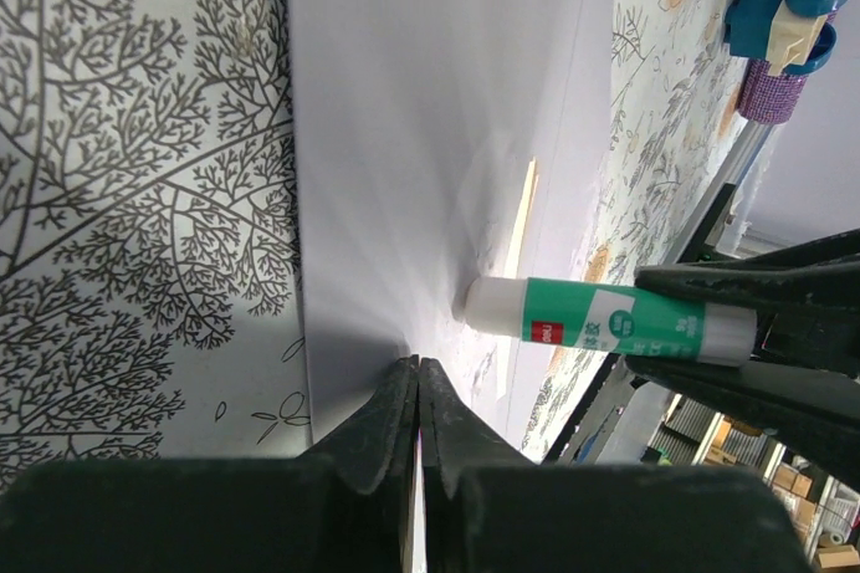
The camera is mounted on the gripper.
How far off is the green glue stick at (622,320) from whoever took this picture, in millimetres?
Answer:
145 mm
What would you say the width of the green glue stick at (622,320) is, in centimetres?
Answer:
1.8 cm
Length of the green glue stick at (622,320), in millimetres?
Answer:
77 mm
